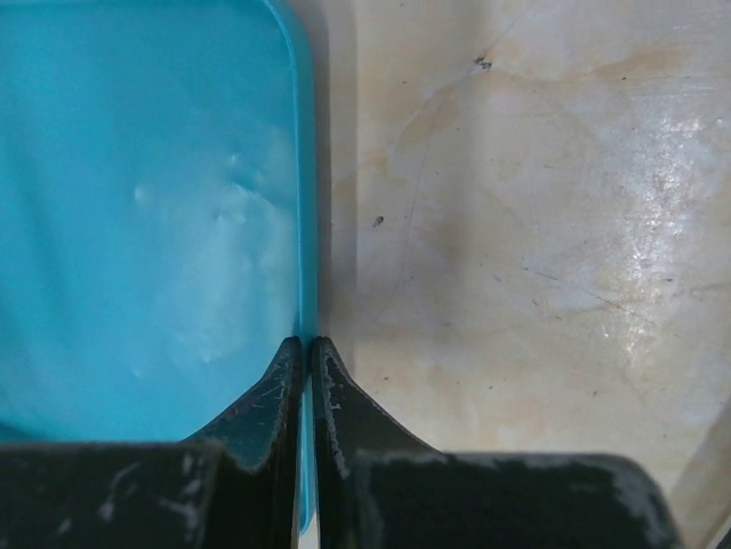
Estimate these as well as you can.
The estimated depth of the spot at (673, 366) from the camera is 133 mm.
The 3D distance between the spot at (238, 379) and the spot at (671, 483) comes to 139 mm.
The spot at (289, 390) sits 99 mm from the camera.
The camera sees the spot at (673, 70) at a depth of 107 mm.
In this photo, of the spot at (271, 366) and the spot at (671, 483), the one closer to the camera is the spot at (271, 366).
